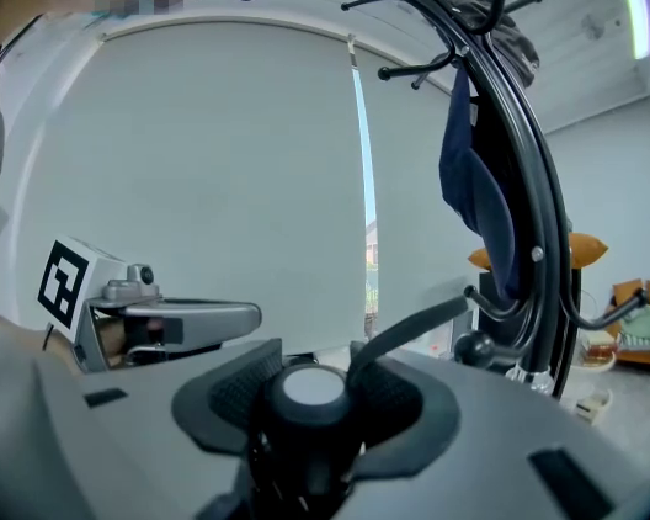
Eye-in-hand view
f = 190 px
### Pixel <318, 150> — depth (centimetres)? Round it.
roughly 70 cm

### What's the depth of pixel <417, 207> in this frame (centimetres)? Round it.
roughly 86 cm

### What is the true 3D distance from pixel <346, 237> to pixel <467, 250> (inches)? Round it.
roughly 33 in

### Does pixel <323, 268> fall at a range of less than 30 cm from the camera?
no

